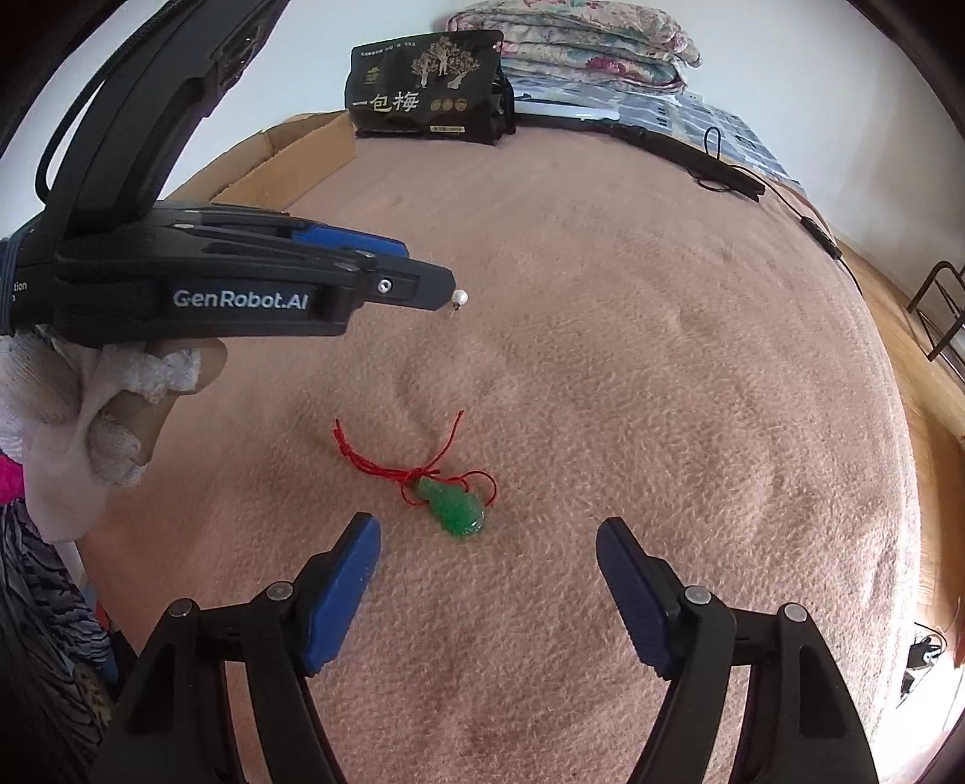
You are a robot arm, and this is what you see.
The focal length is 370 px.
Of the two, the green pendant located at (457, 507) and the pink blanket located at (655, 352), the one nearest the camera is the green pendant.
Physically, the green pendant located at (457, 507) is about 2.6 centimeters in length.
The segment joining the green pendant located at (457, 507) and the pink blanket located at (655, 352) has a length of 12.5 centimeters.
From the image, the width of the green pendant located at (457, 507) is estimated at 1.5 centimeters.
